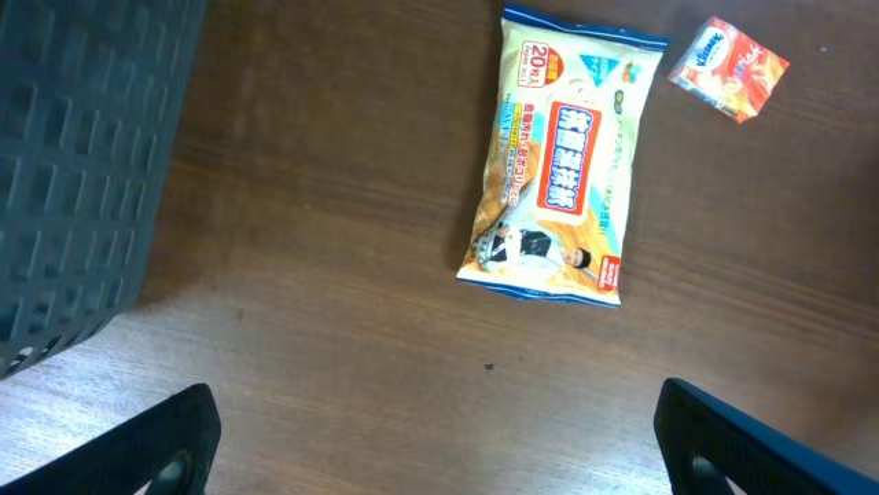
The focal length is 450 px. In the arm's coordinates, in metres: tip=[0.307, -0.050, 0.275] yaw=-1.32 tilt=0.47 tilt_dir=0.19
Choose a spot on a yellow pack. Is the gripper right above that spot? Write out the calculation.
Yellow pack: pixel (578, 68)
Going straight down, the gripper lands at: (428, 291)
Error right in the image ≈ 0.117 m
Error up in the image ≈ 0.181 m
Image right, in the arm's axes = (cos(yaw), sin(yaw)) = (cos(-1.32), sin(-1.32)) = (0.248, -0.969)
Image up, in the arm's axes = (-sin(yaw), cos(yaw)) = (0.969, 0.248)
Move = error right × image right + error up × image up = 0.117 × (0.248, -0.969) + 0.181 × (0.969, 0.248) = (0.204, -0.068) m
Target = tip + move = (0.307, -0.050) + (0.204, -0.068) = (0.511, -0.118) m
Distance to move = √(0.204² + (-0.068)²) = 0.215 m
Lined up (within 0.02 m)? 0.215 ≥ 0.02, so no
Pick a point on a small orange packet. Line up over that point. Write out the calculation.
Small orange packet: pixel (728, 70)
Going straight down, the gripper lands at: (428, 291)
Error right in the image ≈ 0.241 m
Error up in the image ≈ 0.184 m
Image right, in the arm's axes = (cos(yaw), sin(yaw)) = (cos(-1.32), sin(-1.32)) = (0.248, -0.969)
Image up, in the arm's axes = (-sin(yaw), cos(yaw)) = (0.969, 0.248)
Move = error right × image right + error up × image up = 0.241 × (0.248, -0.969) + 0.184 × (0.969, 0.248) = (0.238, -0.188) m
Target = tip + move = (0.307, -0.050) + (0.238, -0.188) = (0.545, -0.238) m
Distance to move = √(0.238² + (-0.188)²) = 0.303 m
Lined up before moving (within 0.02 m)? 0.303 ≥ 0.02, so no
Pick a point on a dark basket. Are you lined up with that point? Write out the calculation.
Dark basket: pixel (96, 54)
Going straight down, the gripper lands at: (428, 291)
Error right in the image ≈ -0.186 m
Error up in the image ≈ 0.141 m
Image right, in the arm's axes = (cos(yaw), sin(yaw)) = (cos(-1.32), sin(-1.32)) = (0.248, -0.969)
Image up, in the arm's axes = (-sin(yaw), cos(yaw)) = (0.969, 0.248)
Move = error right × image right + error up × image up = -0.186 × (0.248, -0.969) + 0.141 × (0.969, 0.248) = (0.091, 0.215) m
Target = tip + move = (0.307, -0.050) + (0.091, 0.215) = (0.398, 0.165) m
Distance to move = √(0.091² + 0.215²) = 0.233 m
Lined up (within 0.02 m)? 0.233 ≥ 0.02, so no
